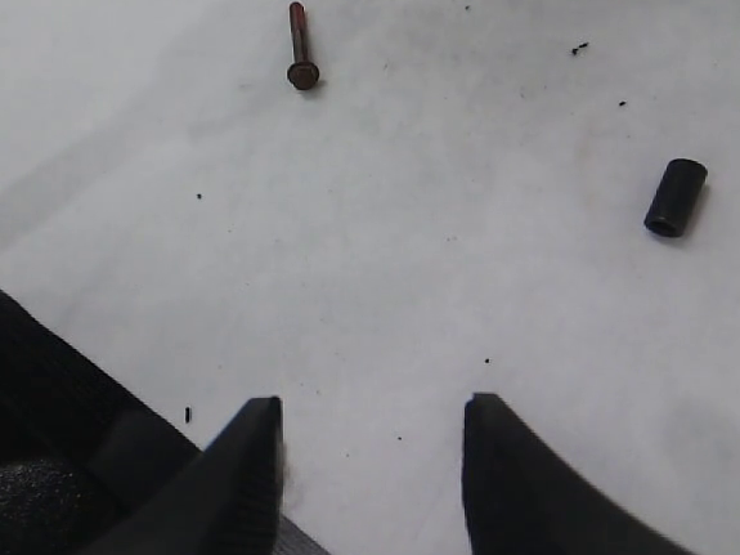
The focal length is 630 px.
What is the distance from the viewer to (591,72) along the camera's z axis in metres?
0.340

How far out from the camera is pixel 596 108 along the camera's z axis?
1.089ft

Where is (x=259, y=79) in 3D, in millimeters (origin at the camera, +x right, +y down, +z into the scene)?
(-74, -133, 416)

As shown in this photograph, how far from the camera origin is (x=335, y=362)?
1.092 ft

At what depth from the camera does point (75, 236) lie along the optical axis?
0.420 metres

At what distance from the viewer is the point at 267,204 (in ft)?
1.247

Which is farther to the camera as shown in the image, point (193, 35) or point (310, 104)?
point (193, 35)

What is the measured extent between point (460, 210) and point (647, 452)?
145mm

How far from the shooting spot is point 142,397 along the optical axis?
1.194ft

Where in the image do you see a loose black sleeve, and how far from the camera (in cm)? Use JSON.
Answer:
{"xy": [676, 197], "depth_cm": 28.8}

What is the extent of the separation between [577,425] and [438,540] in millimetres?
80

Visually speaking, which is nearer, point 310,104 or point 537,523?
point 537,523

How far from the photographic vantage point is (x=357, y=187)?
364mm

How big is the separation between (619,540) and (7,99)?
0.553 metres

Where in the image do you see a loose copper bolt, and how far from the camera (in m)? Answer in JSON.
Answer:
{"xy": [297, 45], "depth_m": 0.399}

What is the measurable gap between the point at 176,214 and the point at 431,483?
22.8cm

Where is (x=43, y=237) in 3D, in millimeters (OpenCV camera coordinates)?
(-223, -27, 429)

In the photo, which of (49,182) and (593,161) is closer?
(593,161)

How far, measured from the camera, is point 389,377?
1.052 ft
